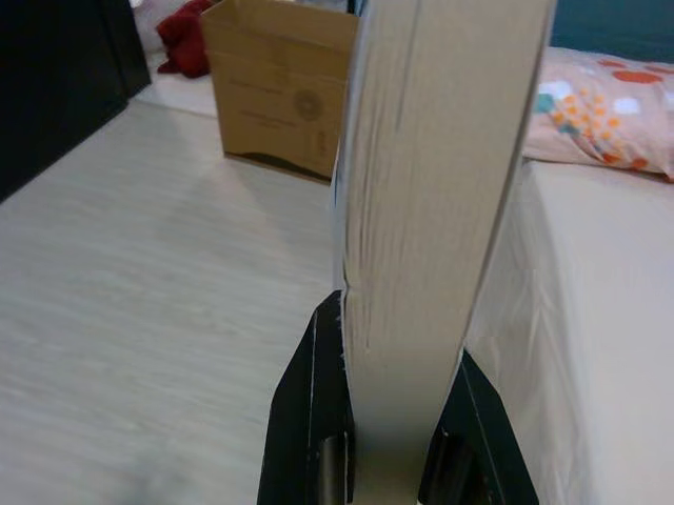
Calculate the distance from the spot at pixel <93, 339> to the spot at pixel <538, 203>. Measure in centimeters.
around 88.5cm

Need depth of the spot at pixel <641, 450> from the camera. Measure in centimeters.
around 37.4cm

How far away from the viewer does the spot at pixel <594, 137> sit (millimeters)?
around 701mm

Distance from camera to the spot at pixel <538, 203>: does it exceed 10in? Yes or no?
yes

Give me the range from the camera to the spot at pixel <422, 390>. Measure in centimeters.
around 6.2cm

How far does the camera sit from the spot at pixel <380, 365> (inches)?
around 2.4in

